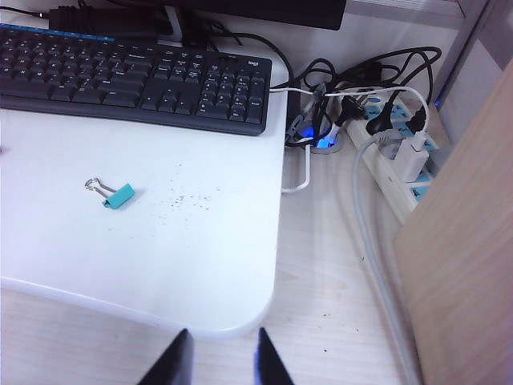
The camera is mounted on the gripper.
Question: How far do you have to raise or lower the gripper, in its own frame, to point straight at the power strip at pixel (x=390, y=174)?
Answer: down 5.4 inches

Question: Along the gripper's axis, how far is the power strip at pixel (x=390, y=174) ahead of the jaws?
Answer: around 13.2 inches

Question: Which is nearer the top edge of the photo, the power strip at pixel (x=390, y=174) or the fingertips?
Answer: the power strip at pixel (x=390, y=174)

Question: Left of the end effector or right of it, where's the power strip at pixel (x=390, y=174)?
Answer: right

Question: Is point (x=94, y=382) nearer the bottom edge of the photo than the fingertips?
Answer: yes

